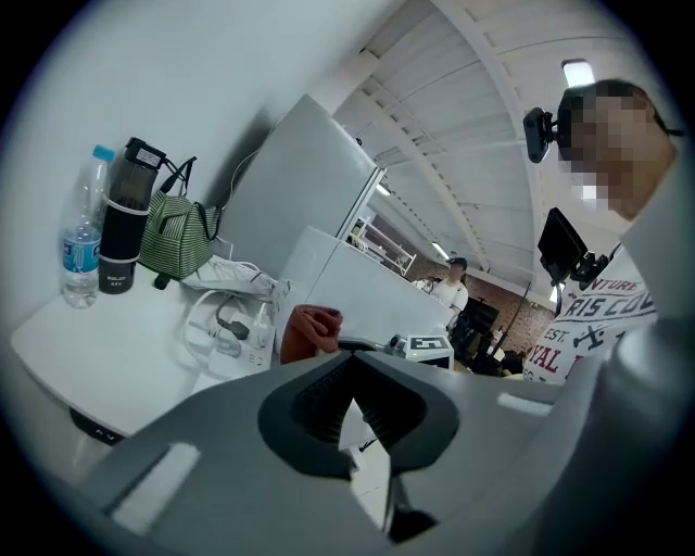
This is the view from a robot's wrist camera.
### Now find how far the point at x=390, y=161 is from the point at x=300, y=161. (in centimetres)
281.8 centimetres

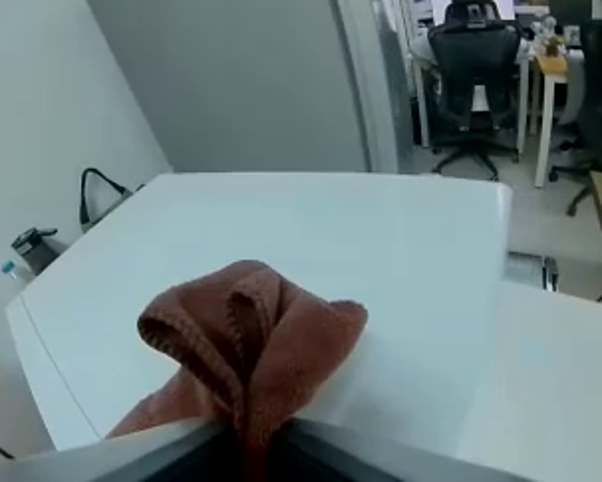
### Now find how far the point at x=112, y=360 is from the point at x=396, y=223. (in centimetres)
22.2 centimetres

